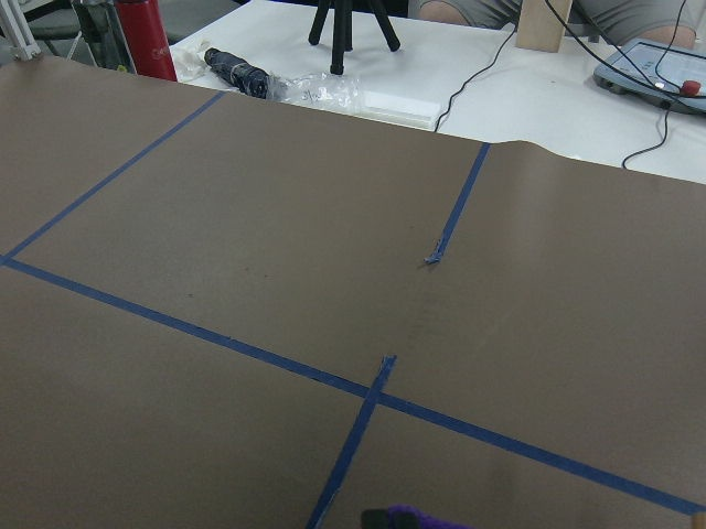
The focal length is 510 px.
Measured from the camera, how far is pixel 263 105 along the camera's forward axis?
74.7 cm

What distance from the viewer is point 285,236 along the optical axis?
0.537 m

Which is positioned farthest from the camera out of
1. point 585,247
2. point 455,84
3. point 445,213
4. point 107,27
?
point 455,84

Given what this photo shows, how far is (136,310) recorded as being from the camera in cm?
46.7

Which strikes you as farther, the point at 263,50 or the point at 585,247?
the point at 263,50

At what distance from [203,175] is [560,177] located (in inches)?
16.71

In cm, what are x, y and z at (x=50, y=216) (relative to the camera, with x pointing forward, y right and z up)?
(56.8, -33.6, 5.7)

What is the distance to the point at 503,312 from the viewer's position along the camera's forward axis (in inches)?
17.99

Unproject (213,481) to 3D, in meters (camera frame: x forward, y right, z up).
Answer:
(0.353, -0.096, -0.147)

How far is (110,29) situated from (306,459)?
32.65 inches

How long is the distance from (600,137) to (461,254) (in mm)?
511

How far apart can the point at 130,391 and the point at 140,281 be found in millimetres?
125

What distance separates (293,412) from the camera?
0.390m

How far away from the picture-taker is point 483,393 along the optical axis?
39.8 cm

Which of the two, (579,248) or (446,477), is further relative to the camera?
(579,248)

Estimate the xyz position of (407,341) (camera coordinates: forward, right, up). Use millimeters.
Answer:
(436, 46, -63)

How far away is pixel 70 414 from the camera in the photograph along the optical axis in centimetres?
39.2

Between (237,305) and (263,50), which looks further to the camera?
(263,50)

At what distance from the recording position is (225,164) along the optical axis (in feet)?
2.087

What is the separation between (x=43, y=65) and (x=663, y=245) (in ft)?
3.144

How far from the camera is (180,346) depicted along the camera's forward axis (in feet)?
1.432

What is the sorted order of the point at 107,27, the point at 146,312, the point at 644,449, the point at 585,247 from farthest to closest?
1. the point at 107,27
2. the point at 585,247
3. the point at 146,312
4. the point at 644,449

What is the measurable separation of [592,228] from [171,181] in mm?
478
